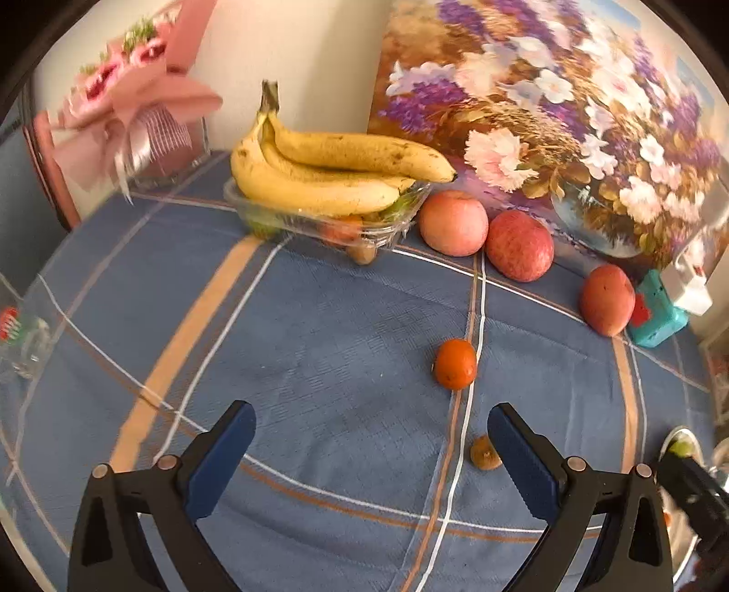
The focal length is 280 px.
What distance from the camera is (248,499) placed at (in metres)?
0.140

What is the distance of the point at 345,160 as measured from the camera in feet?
0.728

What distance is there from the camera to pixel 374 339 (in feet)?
0.701

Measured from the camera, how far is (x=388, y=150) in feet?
0.680

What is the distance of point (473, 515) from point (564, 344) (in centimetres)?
18.4

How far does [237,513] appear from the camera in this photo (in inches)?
5.23

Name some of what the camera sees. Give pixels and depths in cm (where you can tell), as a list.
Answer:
- small brown fruit (485, 452): 15.8 cm
- small orange (454, 363): 18.1 cm
- glass (23, 337)

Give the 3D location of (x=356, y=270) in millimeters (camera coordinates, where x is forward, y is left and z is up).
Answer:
(250, 11, 45)

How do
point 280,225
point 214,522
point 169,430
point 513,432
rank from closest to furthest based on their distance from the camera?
1. point 513,432
2. point 214,522
3. point 169,430
4. point 280,225

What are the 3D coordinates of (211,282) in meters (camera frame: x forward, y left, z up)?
(0.227, 0.145, 0.035)

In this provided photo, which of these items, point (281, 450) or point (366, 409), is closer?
point (281, 450)

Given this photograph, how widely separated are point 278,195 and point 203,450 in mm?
207

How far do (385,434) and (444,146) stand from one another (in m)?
0.285

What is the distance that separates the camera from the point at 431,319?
22.9 cm

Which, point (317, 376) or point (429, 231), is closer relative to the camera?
point (317, 376)

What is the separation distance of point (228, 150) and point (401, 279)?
1.348 ft

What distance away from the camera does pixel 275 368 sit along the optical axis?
7.58 inches

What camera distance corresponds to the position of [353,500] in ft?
0.492
